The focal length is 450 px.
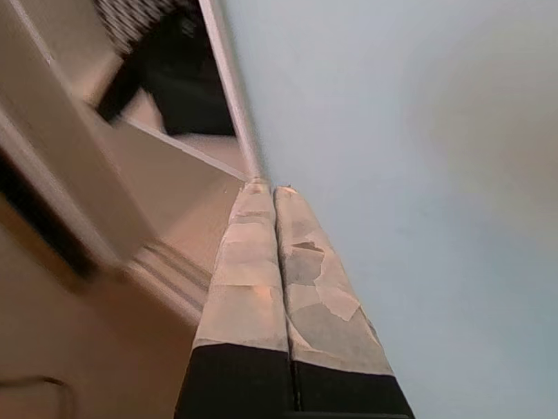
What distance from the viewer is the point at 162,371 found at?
95.2cm

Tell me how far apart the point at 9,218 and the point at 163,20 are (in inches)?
20.07

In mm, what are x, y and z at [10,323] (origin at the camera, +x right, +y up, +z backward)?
(-692, -295, -1066)

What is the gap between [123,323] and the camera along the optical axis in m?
1.035

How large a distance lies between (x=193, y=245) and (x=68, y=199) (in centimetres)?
33.0

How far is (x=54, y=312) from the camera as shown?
107.3 centimetres

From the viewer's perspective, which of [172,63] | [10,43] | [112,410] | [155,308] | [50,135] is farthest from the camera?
[155,308]

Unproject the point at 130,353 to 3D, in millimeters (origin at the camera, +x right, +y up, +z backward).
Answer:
(-342, -332, -985)

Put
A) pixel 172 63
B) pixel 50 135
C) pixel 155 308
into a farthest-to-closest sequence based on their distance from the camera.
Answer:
pixel 155 308, pixel 50 135, pixel 172 63

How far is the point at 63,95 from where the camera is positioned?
730mm

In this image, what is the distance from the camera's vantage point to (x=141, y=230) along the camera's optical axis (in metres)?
1.013

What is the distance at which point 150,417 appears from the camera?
0.894 meters

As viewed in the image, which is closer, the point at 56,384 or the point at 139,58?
the point at 139,58

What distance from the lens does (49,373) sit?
973 mm

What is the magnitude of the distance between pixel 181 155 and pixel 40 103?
0.342 meters

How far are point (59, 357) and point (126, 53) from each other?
0.736 metres

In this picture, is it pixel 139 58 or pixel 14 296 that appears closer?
pixel 139 58

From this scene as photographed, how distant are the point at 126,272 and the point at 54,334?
0.757ft

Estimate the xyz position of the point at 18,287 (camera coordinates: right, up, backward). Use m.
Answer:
(-0.709, -0.213, -1.130)

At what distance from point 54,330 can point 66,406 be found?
7.87 inches

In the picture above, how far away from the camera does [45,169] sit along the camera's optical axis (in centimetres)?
77.3

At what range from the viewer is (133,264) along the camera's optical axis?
3.425 ft

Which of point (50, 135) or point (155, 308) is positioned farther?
point (155, 308)
